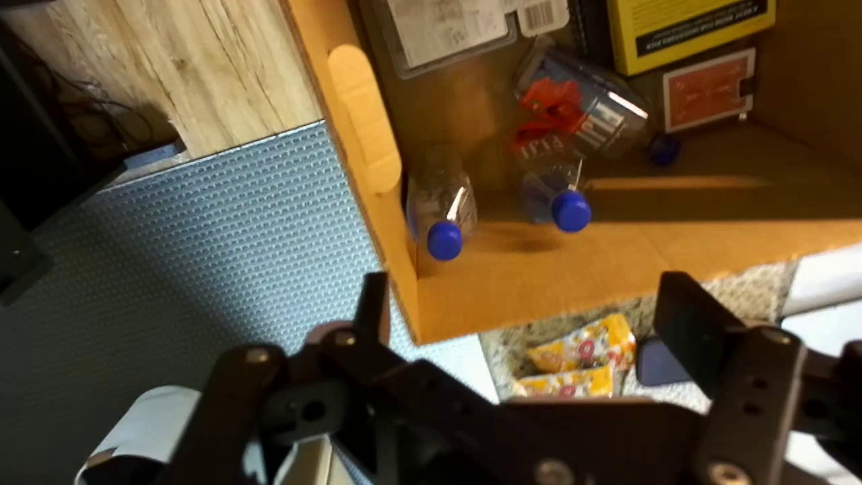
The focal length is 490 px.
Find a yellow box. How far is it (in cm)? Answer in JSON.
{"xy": [693, 34], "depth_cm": 46.7}
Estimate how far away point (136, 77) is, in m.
1.321
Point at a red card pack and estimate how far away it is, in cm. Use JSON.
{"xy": [710, 88], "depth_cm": 51.7}
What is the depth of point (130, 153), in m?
1.413
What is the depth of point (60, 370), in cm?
177.3
